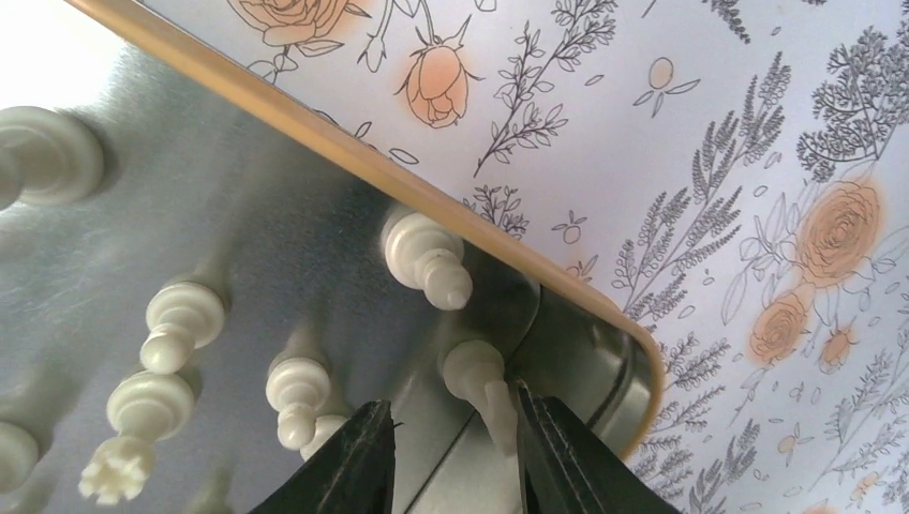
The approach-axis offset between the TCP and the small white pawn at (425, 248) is 27 millimeters.
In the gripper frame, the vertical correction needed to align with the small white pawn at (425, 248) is 28 millimeters up.
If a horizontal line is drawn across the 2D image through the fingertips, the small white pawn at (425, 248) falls above it.
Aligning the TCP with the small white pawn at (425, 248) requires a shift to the left.
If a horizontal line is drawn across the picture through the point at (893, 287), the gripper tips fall below it.
